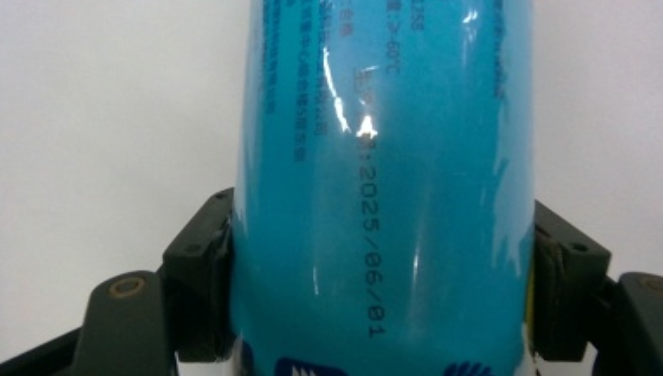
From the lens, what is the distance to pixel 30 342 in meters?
0.153

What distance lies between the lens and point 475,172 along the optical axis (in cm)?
6.0

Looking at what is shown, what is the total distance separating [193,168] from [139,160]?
24 mm

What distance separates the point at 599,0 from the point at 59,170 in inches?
8.22

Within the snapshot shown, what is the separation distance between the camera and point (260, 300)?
0.065m

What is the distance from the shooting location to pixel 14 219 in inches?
6.32

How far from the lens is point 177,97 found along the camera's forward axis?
5.82 inches

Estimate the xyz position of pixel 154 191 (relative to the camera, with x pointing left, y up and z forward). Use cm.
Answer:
(6.9, -0.1, 14.6)

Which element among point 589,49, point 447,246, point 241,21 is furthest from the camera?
point 241,21

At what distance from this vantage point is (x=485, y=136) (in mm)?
60

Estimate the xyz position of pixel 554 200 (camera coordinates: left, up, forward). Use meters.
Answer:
(-0.069, -0.004, 0.115)

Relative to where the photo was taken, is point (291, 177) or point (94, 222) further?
point (94, 222)

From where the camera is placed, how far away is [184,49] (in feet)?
0.489

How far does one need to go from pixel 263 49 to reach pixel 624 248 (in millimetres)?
115

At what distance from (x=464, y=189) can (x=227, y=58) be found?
0.381 ft

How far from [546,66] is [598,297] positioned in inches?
3.15

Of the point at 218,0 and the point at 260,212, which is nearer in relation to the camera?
the point at 260,212

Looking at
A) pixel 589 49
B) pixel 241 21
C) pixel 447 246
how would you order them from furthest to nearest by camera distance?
pixel 241 21 > pixel 589 49 > pixel 447 246

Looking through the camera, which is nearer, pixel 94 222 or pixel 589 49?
pixel 589 49

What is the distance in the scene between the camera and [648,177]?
110 millimetres

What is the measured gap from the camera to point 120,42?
0.156 metres

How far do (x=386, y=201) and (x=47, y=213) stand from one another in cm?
16.1

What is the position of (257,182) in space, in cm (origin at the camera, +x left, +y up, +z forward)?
(1.3, 0.1, 6.7)
